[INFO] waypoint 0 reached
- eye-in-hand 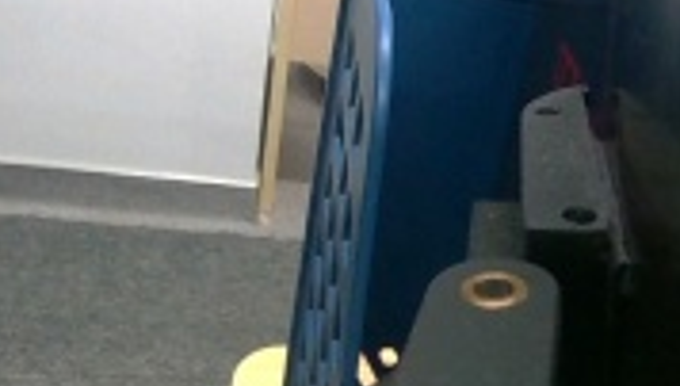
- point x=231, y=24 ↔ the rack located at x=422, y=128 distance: 50.3 inches
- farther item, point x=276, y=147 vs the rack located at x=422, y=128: point x=276, y=147
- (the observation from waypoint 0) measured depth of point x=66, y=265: 58.6 inches
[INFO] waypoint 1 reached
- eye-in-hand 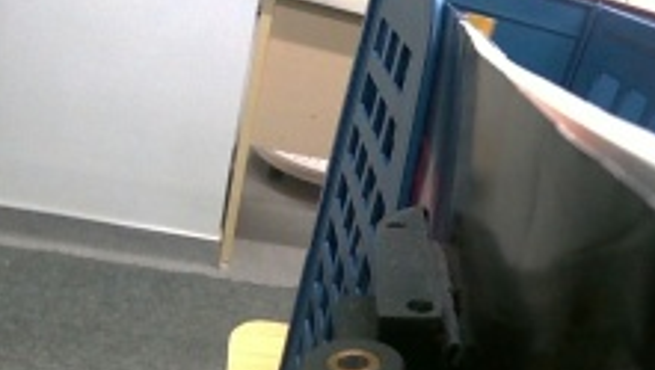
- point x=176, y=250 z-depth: 63.2 inches
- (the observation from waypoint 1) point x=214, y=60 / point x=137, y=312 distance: 22.2 inches
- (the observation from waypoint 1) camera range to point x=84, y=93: 56.7 inches
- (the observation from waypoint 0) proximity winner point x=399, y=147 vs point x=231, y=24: point x=399, y=147
